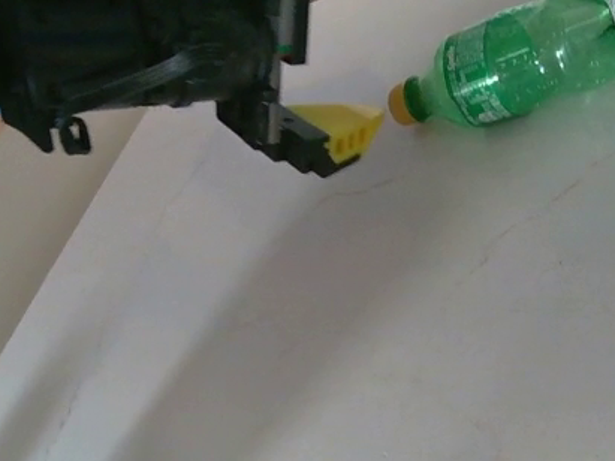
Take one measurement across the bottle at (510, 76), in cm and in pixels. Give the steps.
Physical size ≈ 6.0 cm
Endpoints: (483, 21), (528, 113)
Apparent size = √((528 − 483)² + (113 − 21)²) = 102 px
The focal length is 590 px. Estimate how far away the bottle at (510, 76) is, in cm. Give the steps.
Distance from the camera = focal length × physical size / apparent size = 590 × 6.0 / 102 = 34.7 cm
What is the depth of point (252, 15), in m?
0.275
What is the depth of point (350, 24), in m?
0.581
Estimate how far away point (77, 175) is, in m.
0.764
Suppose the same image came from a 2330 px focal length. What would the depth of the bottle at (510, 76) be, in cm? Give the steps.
Distance from the camera = focal length × physical size / apparent size = 2330 × 6.0 / 102 = 137.1 cm
